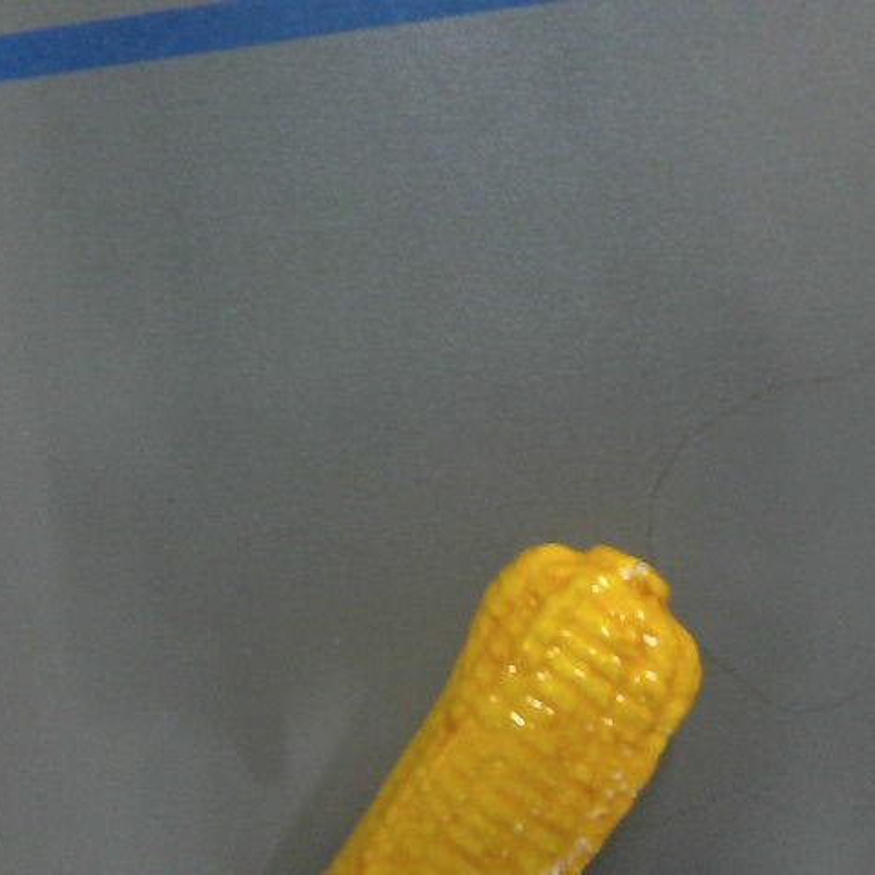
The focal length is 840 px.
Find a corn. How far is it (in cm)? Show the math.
Position in the image: (555, 719)
Edge pixels: (443, 694), (632, 801)
Size in pixels = √((632 − 443)² + (801 − 694)²) = 217 px
Real size ≈ 3.8 cm
Depth = focal length × real size / size in pixels = 840 × 3.8 / 217 = 14.7 cm
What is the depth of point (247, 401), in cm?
18.4
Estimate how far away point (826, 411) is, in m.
0.181
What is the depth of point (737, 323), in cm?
18.1
